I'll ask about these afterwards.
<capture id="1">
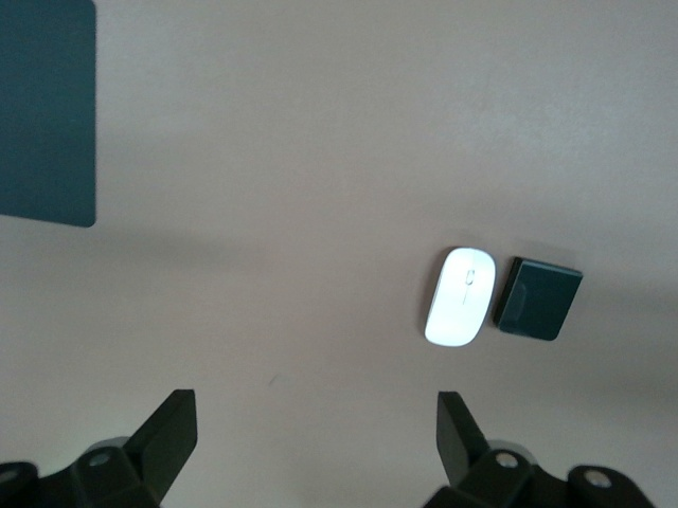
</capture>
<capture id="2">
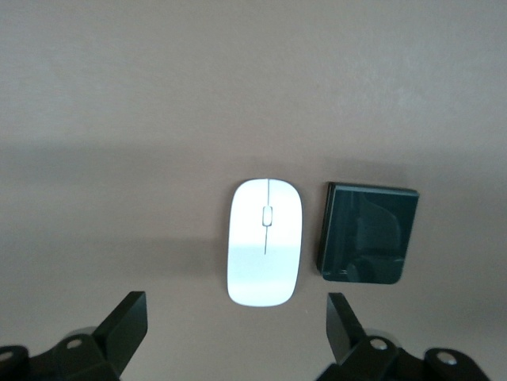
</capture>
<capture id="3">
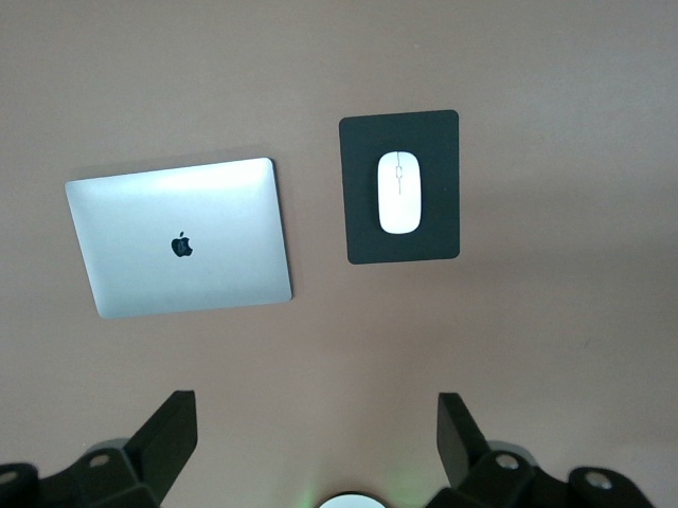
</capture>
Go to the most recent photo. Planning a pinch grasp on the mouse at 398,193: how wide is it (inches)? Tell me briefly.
About 2.3 in.
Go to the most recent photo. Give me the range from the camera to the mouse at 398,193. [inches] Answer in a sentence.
Its depth is about 22.1 in.
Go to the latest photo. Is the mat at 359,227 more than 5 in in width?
Yes
